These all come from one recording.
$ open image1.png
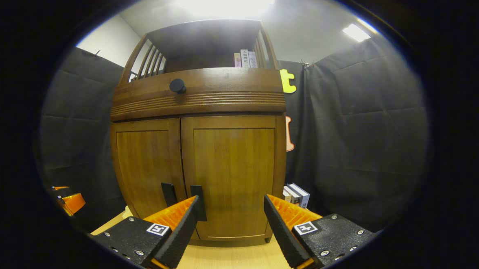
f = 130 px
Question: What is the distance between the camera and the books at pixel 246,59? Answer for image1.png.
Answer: Estimated at 57.3 cm.

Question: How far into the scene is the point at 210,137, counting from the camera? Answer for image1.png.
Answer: About 32.3 cm.

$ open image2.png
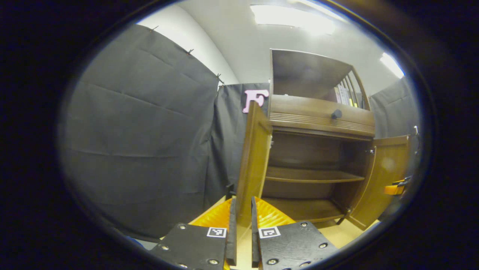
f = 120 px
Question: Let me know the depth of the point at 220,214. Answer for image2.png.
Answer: It's roughly 8.8 cm from the lens.

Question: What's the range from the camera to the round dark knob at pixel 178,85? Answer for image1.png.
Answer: 28.2 cm.

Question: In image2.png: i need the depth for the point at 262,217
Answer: About 7.9 cm.

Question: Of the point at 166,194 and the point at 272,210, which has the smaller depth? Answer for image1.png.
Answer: The point at 272,210 is the nearer one.

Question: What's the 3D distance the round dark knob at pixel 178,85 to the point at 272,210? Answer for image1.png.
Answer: Estimated: 34.3 cm.

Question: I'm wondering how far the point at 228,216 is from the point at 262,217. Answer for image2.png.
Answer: ~2.9 cm

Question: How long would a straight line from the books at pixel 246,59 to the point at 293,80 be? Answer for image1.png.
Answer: My estimate is 70.6 cm.

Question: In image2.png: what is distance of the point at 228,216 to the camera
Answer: It's roughly 8.4 cm from the lens.

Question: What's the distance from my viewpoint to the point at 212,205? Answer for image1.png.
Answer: Around 32.4 cm.

